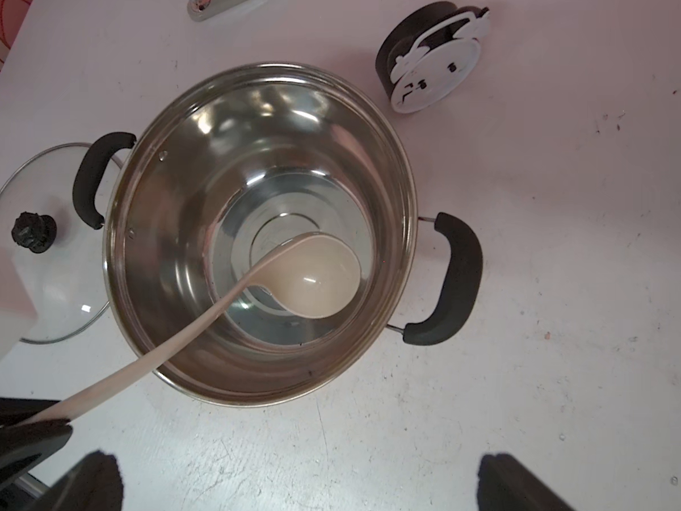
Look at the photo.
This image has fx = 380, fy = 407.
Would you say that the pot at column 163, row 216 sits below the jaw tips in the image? no
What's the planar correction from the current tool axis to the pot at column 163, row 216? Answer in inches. left by 6 in, down by 2 in
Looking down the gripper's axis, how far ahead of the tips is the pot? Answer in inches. 12 in
